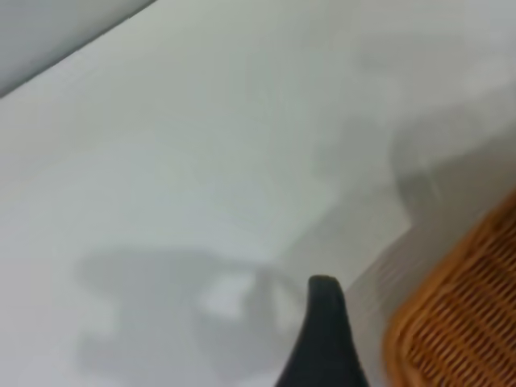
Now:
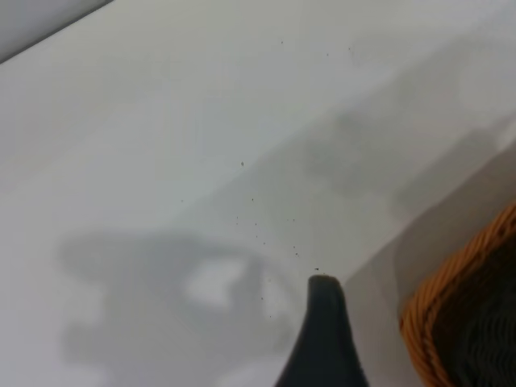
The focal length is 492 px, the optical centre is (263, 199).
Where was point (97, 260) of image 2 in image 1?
[84, 294]
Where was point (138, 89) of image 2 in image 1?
[121, 120]
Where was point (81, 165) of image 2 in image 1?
[66, 198]
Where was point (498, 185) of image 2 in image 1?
[489, 201]
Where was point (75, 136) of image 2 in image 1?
[59, 170]
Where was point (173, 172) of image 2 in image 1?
[159, 201]
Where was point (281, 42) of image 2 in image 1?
[264, 66]
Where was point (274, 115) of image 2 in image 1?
[259, 140]
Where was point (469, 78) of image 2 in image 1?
[455, 94]
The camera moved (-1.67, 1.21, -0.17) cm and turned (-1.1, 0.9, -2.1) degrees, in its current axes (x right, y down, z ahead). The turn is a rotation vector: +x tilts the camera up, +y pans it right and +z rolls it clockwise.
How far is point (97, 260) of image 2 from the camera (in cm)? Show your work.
Same point in image 1: (84, 294)
Lens distortion: small
With the camera's turn undone = (84, 294) rotated by (1.1, -0.9, 2.1) degrees = (73, 278)
Disparity in x = 73 - 97 = -24 px
Pixels from centre = 73 - 263 = -190 px
Depth = (focal length * move right - pixels from centre * move ahead) / disparity = (492 * (-1.67) - (-190) * (-0.17)) / (-24) = (-821.64 - 32.3) / (-24) = -853.94 / (-24) = 35.6 cm
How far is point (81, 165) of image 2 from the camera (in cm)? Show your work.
Same point in image 1: (66, 198)
Lens distortion: small
With the camera's turn undone = (66, 198) rotated by (1.1, -0.9, 2.1) degrees = (57, 181)
Disparity in x = 57 - 81 = -24 px
Pixels from centre = 57 - 263 = -206 px
Depth = (focal length * move right - pixels from centre * move ahead) / disparity = (492 * (-1.67) - (-206) * (-0.17)) / (-24) = (-821.64 - 35.02) / (-24) = -856.66 / (-24) = 35.7 cm
